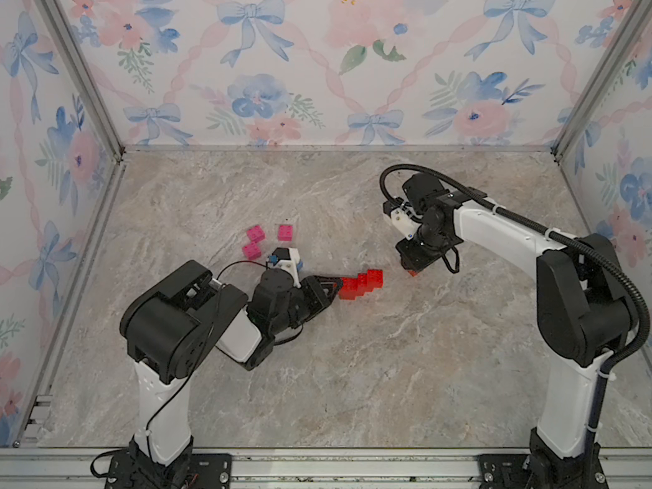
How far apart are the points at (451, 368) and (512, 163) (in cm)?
58.6
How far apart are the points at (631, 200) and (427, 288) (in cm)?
48.2
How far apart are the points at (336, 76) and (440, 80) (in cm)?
24.8
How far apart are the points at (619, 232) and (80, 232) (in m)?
1.242
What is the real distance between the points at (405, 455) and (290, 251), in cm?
40.7
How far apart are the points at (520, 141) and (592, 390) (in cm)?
81.3
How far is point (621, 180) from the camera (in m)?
1.041
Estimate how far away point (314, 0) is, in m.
0.954
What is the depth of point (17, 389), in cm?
86.6
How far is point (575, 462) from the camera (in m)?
0.644
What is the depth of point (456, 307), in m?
0.953
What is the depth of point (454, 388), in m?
0.850
